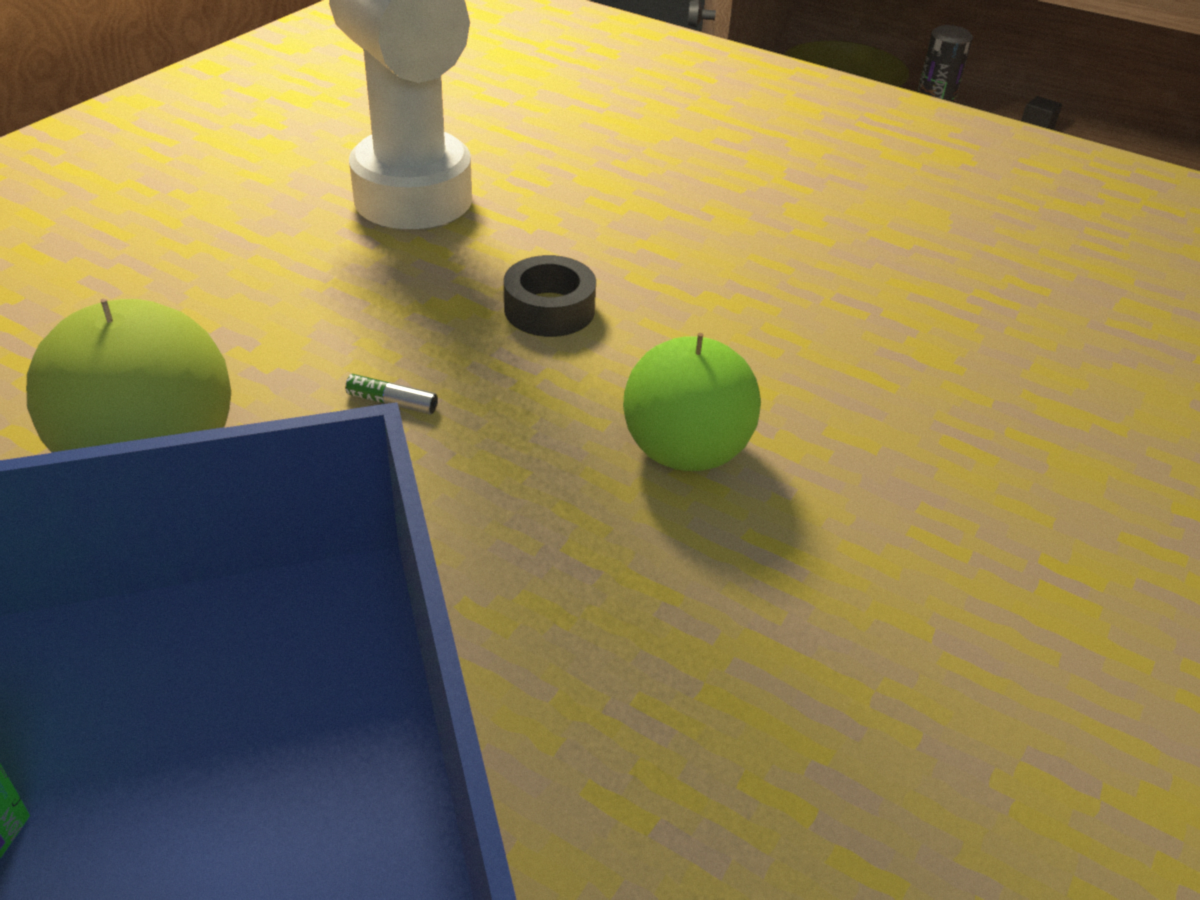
> how far the battery @ (x=391, y=393) from the roll of tape @ (x=549, y=310)
9.6 centimeters
> Can the hand, opened 2 centimeters, get around the roll of tape?
nope
> How far away does the roll of tape sit from the point where this was shot?
57.3 centimeters
